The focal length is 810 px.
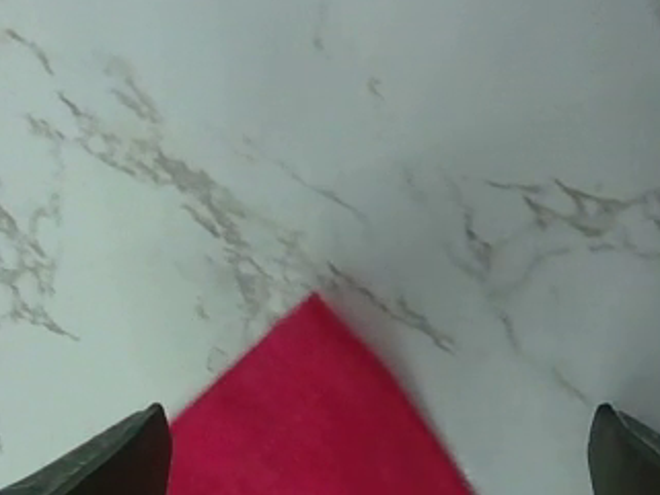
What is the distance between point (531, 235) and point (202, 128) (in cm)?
7.7

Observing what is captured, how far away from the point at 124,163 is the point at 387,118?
67mm

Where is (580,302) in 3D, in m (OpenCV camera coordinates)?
(0.047, 0.010, 0.148)

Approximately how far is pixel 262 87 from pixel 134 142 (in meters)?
0.036

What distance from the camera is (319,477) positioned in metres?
0.177

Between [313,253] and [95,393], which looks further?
[95,393]

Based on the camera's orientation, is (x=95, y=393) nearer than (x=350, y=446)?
No

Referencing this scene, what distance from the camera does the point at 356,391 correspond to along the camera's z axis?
17.1 centimetres

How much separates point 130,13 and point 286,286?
71 mm

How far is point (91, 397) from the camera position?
0.680 feet

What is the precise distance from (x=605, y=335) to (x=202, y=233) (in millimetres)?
91

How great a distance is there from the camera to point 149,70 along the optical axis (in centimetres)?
18.7

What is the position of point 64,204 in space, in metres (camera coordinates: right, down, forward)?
(-0.065, -0.010, 0.204)

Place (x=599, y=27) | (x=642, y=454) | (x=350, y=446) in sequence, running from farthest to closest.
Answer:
(x=350, y=446), (x=599, y=27), (x=642, y=454)

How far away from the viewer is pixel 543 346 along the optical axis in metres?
0.152

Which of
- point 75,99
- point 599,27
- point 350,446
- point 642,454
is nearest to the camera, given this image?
point 642,454

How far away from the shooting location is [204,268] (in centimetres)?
18.6

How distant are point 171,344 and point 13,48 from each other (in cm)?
8.2

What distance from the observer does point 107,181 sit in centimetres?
19.6

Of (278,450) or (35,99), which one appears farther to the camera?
(35,99)

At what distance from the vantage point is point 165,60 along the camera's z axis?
7.28 inches

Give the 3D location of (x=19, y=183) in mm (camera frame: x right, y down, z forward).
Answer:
(-78, -16, 209)

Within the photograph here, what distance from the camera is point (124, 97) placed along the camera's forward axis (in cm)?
19.1
